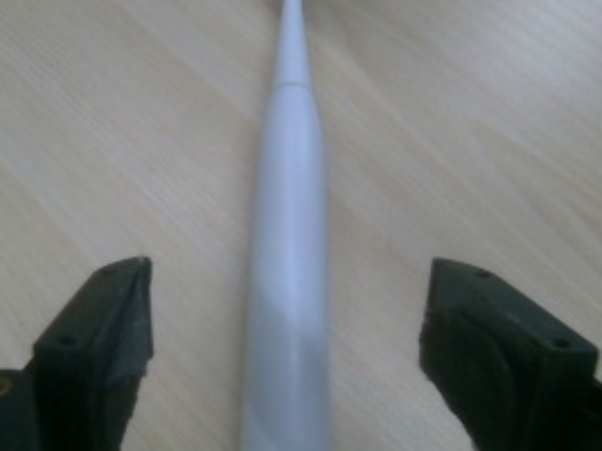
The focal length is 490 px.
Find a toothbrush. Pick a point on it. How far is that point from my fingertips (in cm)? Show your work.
Where the fingertips would meet: at (281, 285), depth: about 11.2 cm
Toothbrush: at (285, 440), depth: about 14.1 cm
Ahead = object depth - fingertip depth = 14.1 - 11.2 = 2.9 cm
Right of the fingertips: about 0.3 cm
Down from the fingertips: about 4.7 cm
Total distance = sqrt(ahead^2 + right^2 + down^2) = sqrt(2.9^2 + 0.3^2 + 4.7^2) = 5.5 cm
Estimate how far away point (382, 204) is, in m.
0.184
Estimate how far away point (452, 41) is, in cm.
21.2
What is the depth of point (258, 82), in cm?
20.0
